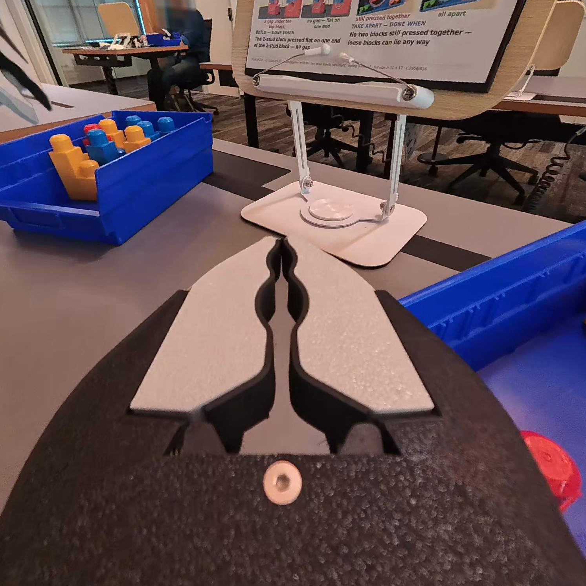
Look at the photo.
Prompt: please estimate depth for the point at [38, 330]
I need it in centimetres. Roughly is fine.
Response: 29 centimetres from the camera.

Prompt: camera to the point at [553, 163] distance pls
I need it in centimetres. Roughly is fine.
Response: Depth: 122 centimetres.

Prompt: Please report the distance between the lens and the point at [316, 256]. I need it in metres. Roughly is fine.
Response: 0.11 metres or so.

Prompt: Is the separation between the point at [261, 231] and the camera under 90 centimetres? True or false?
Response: true

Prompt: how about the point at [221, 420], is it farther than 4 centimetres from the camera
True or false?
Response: true

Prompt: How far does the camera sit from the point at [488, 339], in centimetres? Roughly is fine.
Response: It's roughly 23 centimetres from the lens.

